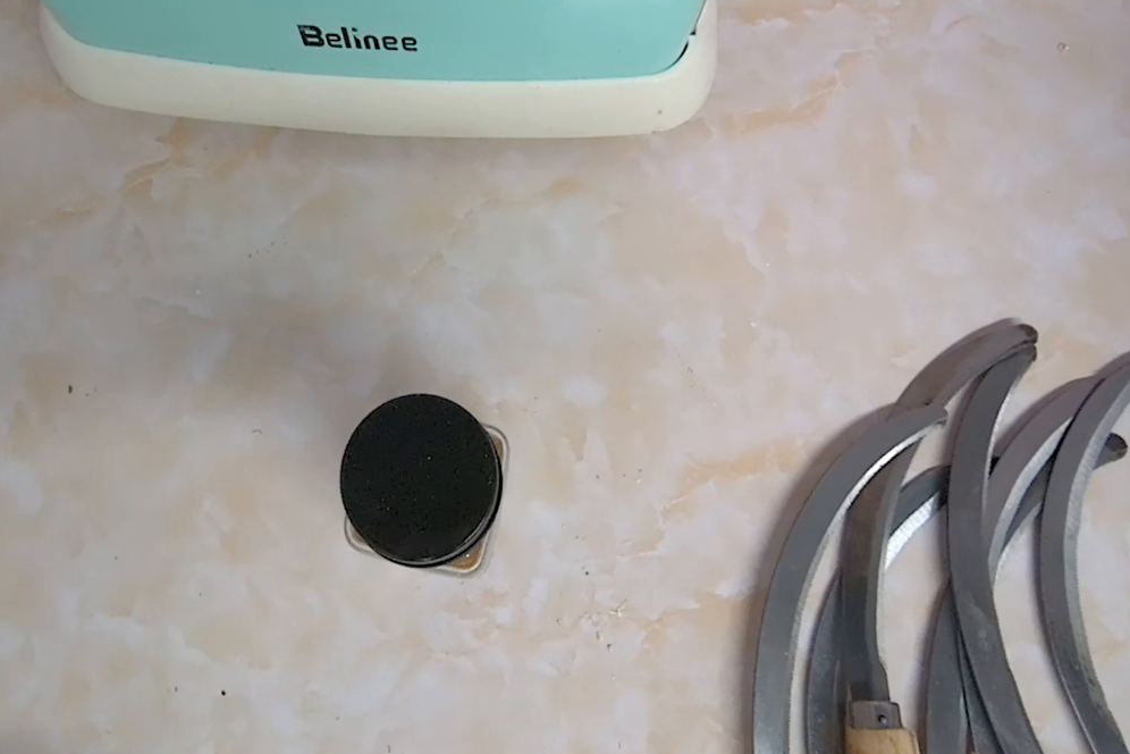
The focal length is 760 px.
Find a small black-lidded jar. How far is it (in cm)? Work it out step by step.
Pixel: (420, 478)
Edge pixels: (343, 456), (501, 507)
Apparent size = sqrt((501 - 343)^2 + (507 - 456)^2) = 166 px
Physical size ≈ 4.3 cm
Distance from the camera = focal length * physical size / apparent size = 760 * 4.3 / 166 = 19.7 cm
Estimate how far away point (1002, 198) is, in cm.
33.3
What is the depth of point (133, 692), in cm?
28.2
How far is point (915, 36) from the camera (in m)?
0.348
